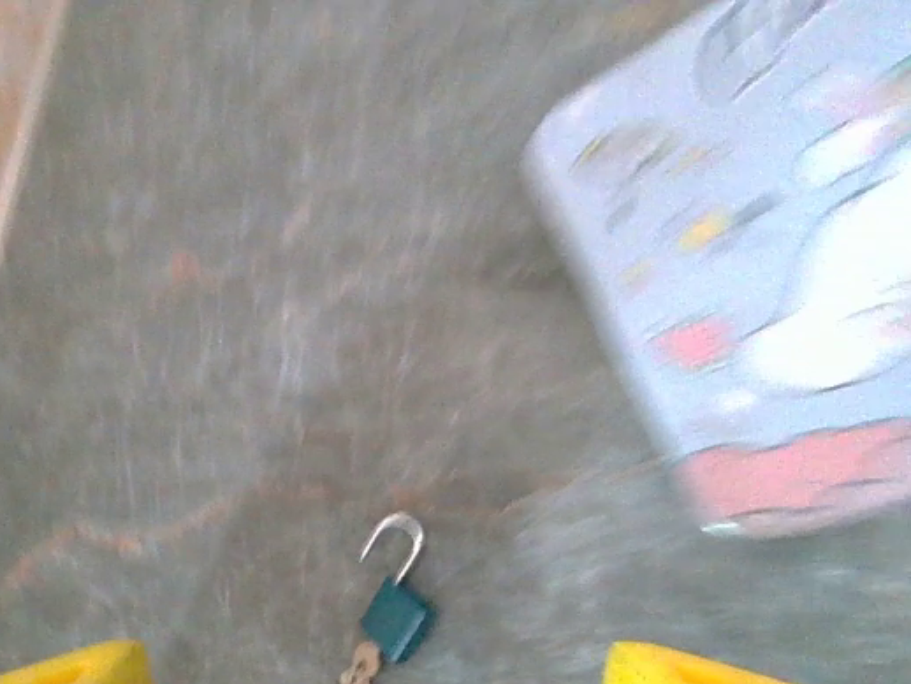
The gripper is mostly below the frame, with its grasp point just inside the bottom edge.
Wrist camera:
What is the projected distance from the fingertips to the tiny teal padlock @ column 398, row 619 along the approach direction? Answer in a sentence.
Ignoring sideways offset, the tiny teal padlock @ column 398, row 619 is ahead of the fingertips along the gripper's pointing direction by 5.4 inches.
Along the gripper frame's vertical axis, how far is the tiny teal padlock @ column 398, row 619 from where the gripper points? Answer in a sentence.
The up/down offset of the tiny teal padlock @ column 398, row 619 from the tool axis, in the end effector's frame, is 4.5 inches down.
